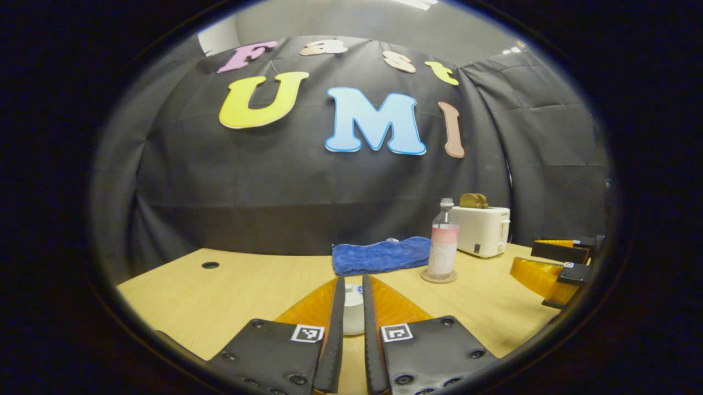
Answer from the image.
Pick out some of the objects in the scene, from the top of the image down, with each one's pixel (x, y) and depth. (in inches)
1. blue letter M: [352, 106]; 22.6 in
2. yellow letter U: [235, 113]; 18.3 in
3. white toaster: [483, 232]; 16.5 in
4. plastic bottle: [444, 236]; 13.2 in
5. blue towel: [387, 255]; 19.0 in

